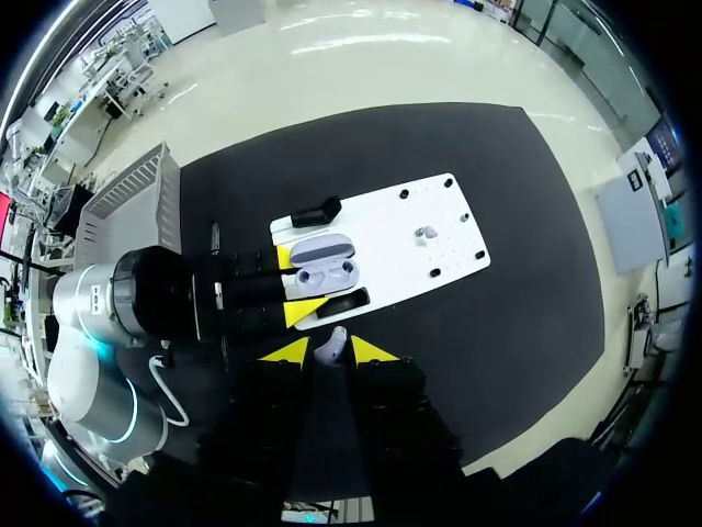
farther from camera (the case at (325, 267) vs the board at (440, 199)): The board.
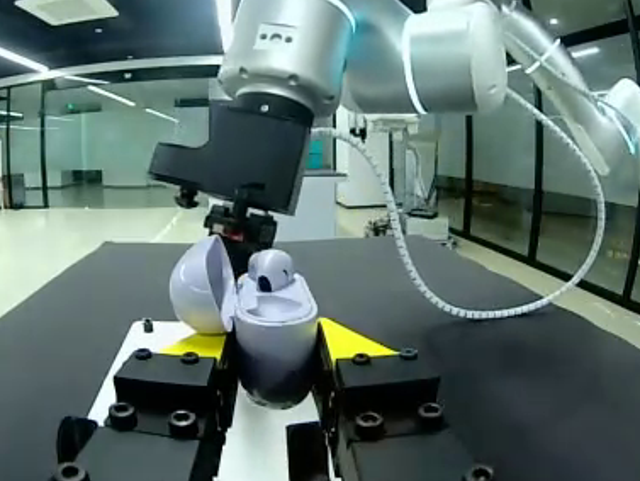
farther from camera (the spot at (520, 215) vs the earbud case at (274, 333)): The spot at (520, 215).
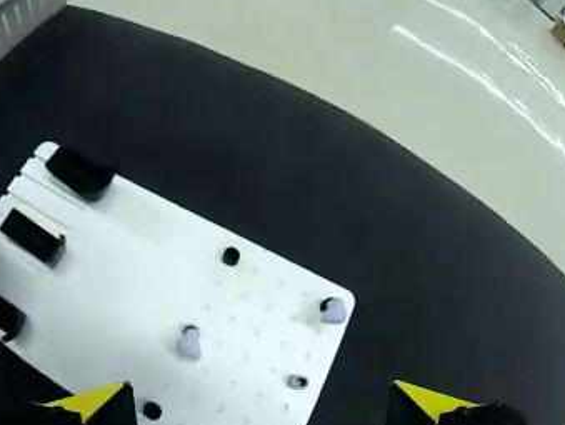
farther from camera (the earbuds at (189, 339) vs the spot at (307, 119)): The spot at (307, 119).
